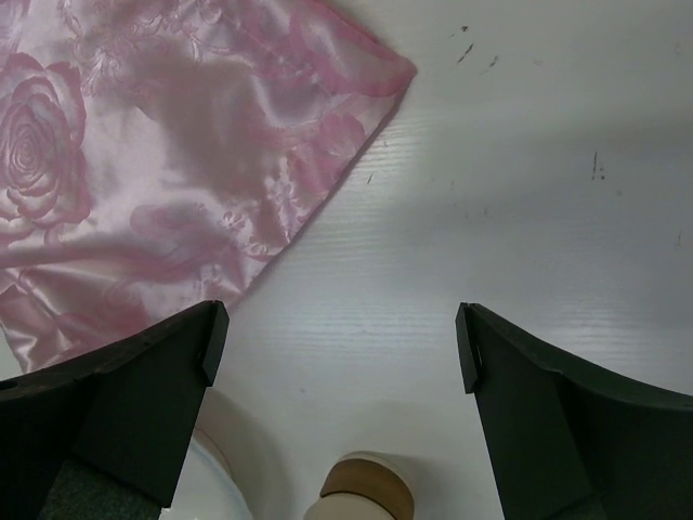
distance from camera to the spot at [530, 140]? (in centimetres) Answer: 21.3 centimetres or so.
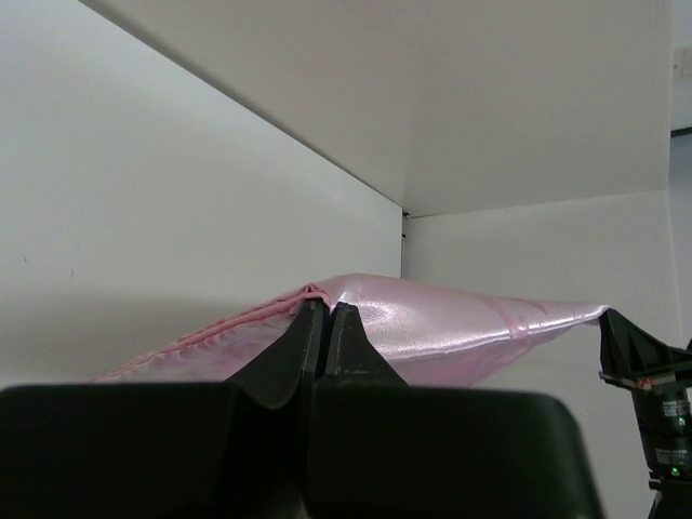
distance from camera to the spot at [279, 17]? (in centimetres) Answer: 48.6 centimetres or so.
